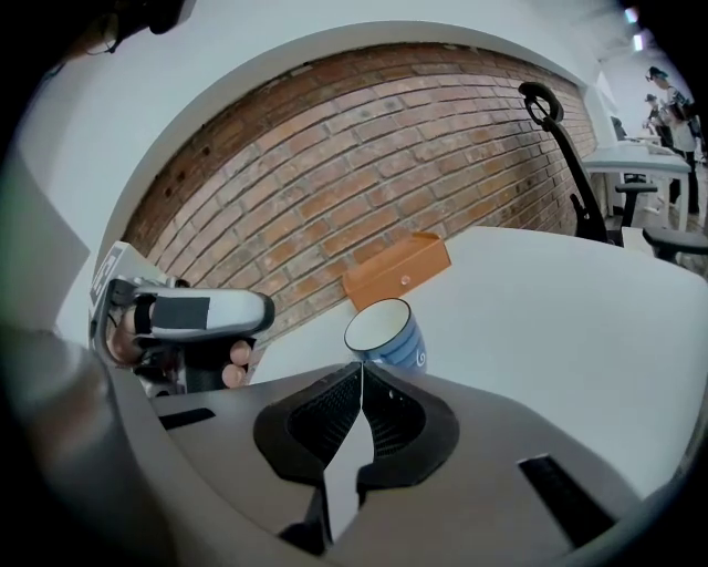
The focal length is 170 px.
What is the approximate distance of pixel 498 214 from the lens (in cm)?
48.1

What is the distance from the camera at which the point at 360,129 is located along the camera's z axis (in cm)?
36.1

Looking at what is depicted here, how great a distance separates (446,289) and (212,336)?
0.336m

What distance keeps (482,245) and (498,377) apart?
0.331 m

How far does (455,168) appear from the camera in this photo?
42.1cm

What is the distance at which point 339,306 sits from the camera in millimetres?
490

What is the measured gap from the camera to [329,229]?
0.435m

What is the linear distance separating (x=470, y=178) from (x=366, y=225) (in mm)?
385

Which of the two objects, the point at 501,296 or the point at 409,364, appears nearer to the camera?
the point at 409,364

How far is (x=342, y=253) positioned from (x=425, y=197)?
0.291 metres

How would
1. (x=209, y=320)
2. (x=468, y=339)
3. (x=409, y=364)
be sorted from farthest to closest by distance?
(x=468, y=339) > (x=409, y=364) > (x=209, y=320)

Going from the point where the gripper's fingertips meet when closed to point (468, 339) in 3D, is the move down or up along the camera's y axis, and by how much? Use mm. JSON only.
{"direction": "down", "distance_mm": 23}

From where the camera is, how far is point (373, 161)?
1.294ft

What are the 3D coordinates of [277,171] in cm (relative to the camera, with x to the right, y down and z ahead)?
(-22.1, -29.2, 37.0)

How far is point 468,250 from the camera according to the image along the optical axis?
1.210ft

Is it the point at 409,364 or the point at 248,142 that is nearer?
the point at 409,364

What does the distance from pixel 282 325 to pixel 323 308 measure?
14.9 cm

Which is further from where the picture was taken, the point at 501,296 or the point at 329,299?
the point at 329,299

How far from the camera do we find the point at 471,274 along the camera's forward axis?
294 mm

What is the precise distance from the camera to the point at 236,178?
35.6 centimetres

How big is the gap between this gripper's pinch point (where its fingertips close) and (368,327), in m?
0.083

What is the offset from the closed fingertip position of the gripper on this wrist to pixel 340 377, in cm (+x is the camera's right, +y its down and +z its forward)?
(-0.4, -0.1, -2.3)

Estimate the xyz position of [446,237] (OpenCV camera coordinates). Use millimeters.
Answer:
(271, -137, 483)

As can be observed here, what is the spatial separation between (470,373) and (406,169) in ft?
1.608

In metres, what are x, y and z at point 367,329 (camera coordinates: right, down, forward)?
(0.009, 0.055, 0.186)

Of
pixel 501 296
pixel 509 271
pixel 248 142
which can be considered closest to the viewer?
pixel 501 296

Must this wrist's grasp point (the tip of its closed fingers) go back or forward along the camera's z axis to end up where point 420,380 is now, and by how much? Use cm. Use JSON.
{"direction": "back", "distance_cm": 2.7}
